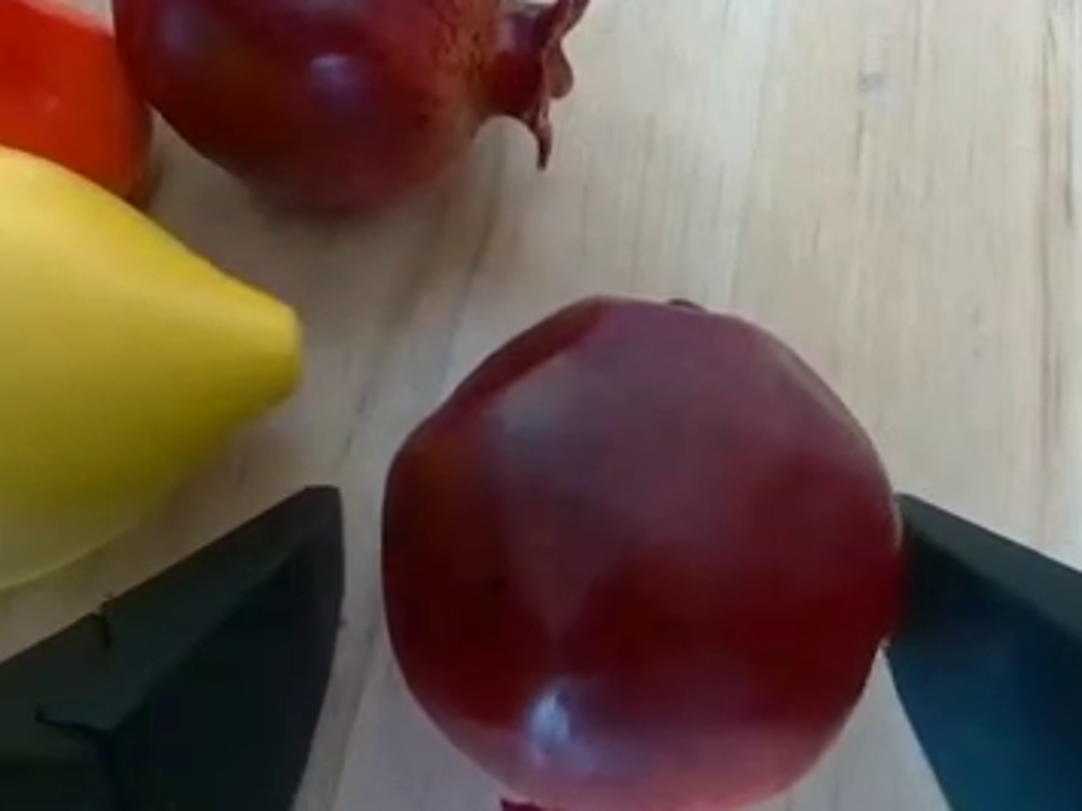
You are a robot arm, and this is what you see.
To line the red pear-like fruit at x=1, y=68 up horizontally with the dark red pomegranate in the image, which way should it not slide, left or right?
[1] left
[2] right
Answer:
1
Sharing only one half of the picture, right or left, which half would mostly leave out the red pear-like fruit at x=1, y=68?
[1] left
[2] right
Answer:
2
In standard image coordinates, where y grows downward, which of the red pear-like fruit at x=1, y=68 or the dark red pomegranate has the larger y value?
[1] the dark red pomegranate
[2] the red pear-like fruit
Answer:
1
